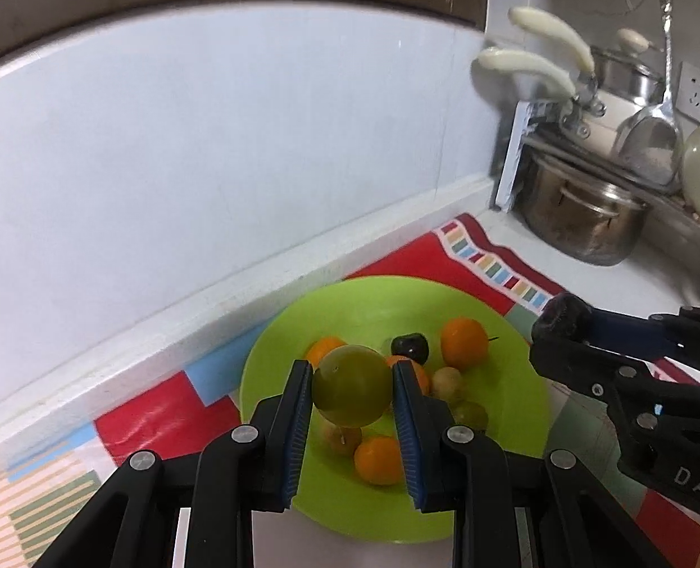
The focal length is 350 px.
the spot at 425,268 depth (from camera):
33.5 cm
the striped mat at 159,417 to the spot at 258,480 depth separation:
13.6 cm
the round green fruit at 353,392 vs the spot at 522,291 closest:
The round green fruit at 353,392
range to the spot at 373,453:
17.3 cm
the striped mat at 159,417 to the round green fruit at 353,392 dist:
17.7 cm
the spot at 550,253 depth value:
38.6 cm
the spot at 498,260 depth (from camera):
35.6 cm
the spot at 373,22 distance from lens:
20.0 cm
